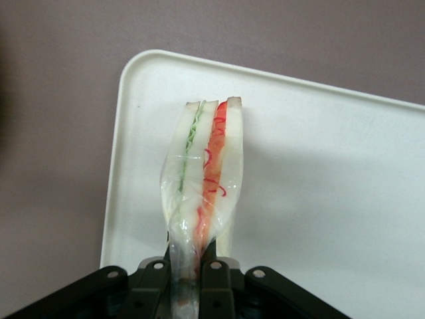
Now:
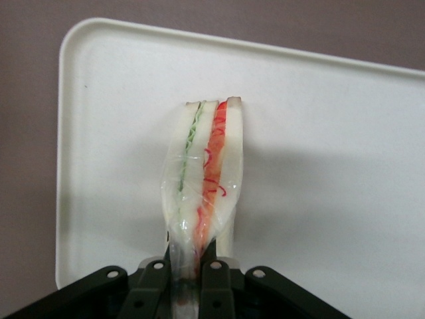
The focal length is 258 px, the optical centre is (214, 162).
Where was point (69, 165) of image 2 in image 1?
[119, 173]
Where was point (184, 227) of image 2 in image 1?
moved
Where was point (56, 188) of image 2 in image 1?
[105, 192]
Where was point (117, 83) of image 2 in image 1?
[167, 105]
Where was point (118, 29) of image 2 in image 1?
[171, 59]
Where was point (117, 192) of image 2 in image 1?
[159, 199]
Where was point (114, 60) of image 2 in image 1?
[165, 85]
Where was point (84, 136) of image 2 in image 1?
[134, 149]
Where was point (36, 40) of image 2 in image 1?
[99, 65]
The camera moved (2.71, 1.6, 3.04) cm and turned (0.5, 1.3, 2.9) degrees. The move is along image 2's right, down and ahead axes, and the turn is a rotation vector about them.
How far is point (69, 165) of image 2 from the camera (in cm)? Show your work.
Match in image 1: (119, 173)
Lens distortion: small
Without the rotation = (119, 173) rotated by (-0.5, -1.3, -2.9) degrees = (113, 180)
Disparity in x = 113 - 69 = 44 px
Pixels from centre = 113 - 214 = -101 px
Depth = (focal length * move right - pixels from centre * move ahead) / disparity = (258 * 2.71 - (-101) * 3.04) / 44 = (699.18 - (-307.04)) / 44 = 1006.22 / 44 = 22.9 cm
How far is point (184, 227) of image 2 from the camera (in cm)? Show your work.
Match in image 1: it moved, so can't triangulate
Estimated depth ≈ 12.6 cm
